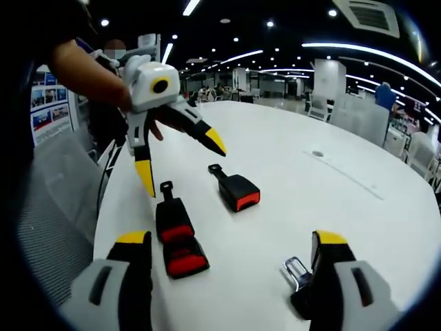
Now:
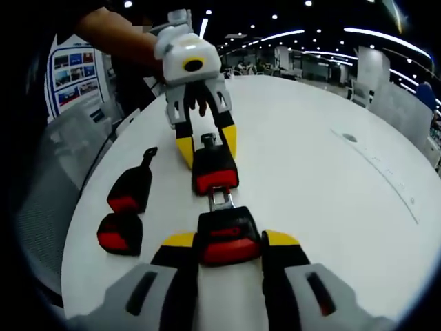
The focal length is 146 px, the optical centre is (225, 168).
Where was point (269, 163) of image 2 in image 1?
[268, 183]
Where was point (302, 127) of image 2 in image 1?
[279, 152]
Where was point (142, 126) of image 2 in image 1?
hidden
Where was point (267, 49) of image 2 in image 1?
[225, 71]
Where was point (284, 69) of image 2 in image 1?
[243, 91]
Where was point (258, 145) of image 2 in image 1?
[255, 171]
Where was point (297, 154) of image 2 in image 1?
[283, 173]
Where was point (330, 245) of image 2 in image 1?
[322, 222]
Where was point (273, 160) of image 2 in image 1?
[269, 180]
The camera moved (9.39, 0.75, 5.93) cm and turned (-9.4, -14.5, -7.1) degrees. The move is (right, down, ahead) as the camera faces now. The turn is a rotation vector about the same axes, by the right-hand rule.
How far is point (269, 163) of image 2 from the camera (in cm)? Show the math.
Same point in image 1: (268, 183)
Lens distortion: small
Corrected for the turn = (268, 183) rotated by (9.4, 14.5, 7.1) degrees = (311, 167)
Shift in x = 311 - 269 = 42 px
Pixels from centre = 311 - 225 = 86 px
Depth = (focal length * move right - pixels from centre * move ahead) / shift = (146 * 9.39 - 86 * 5.93) / 42 = (1370.94 - 509.98) / 42 = 860.96 / 42 = 20.5 cm
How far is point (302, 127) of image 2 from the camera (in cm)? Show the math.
Same point in image 1: (279, 152)
Lens distortion: too large to triangulate
Depth: about 28.6 cm
